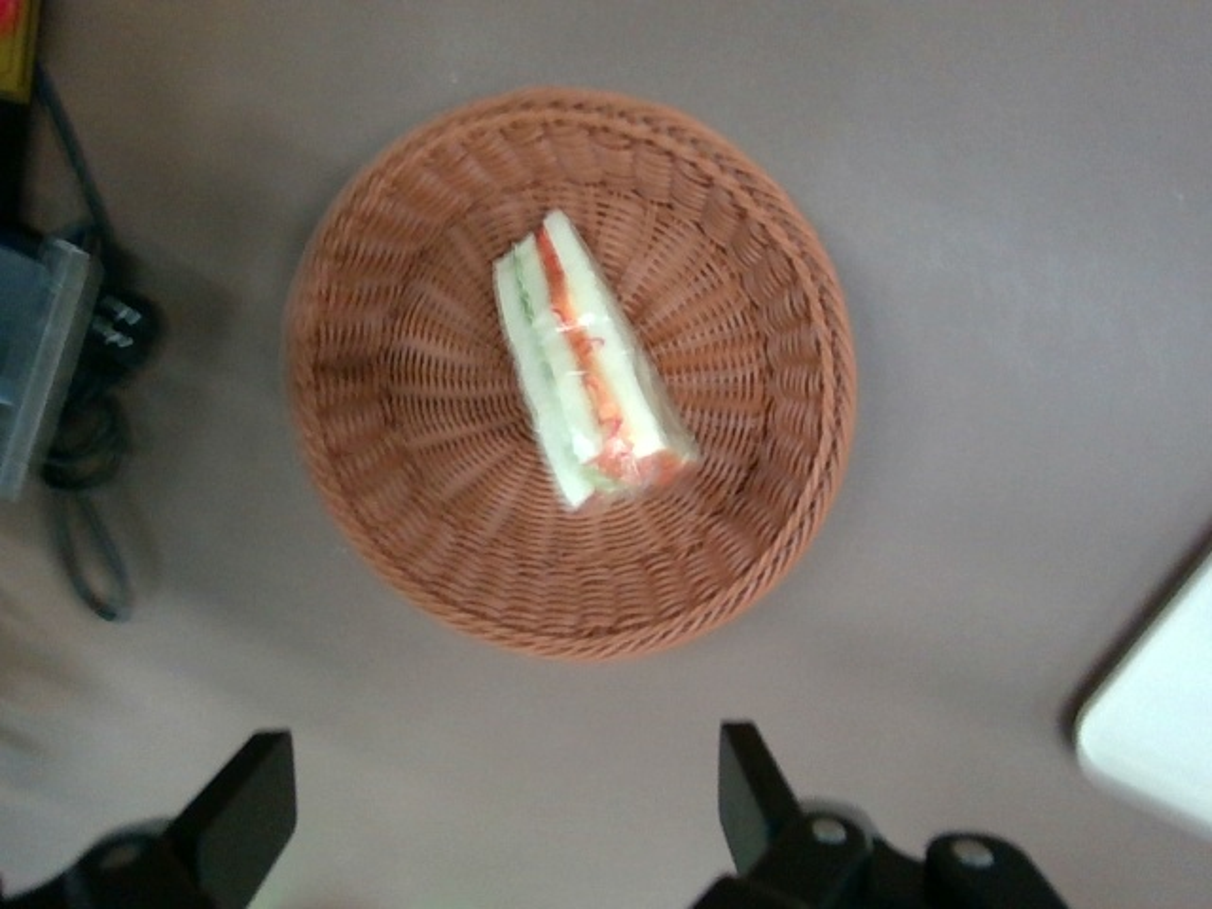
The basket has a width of 28.2 cm.
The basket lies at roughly 41.3 cm from the camera.
